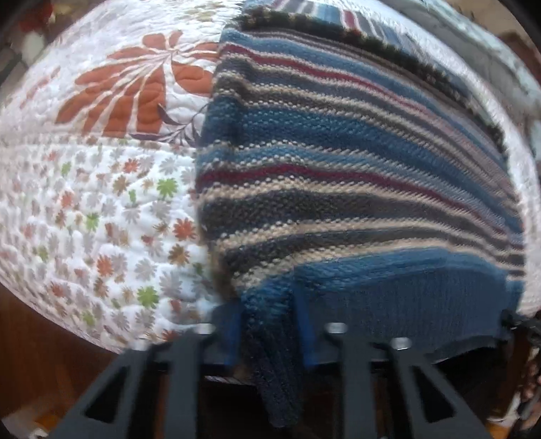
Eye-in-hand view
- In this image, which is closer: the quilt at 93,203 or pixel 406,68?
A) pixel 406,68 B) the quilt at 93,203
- B
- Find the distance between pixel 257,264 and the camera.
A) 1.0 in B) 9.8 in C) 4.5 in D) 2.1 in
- C
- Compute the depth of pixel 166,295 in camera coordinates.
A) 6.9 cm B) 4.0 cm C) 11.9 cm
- C
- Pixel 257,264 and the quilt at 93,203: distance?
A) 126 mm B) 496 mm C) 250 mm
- A
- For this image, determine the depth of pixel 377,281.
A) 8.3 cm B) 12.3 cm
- B
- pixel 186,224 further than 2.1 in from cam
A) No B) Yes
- B
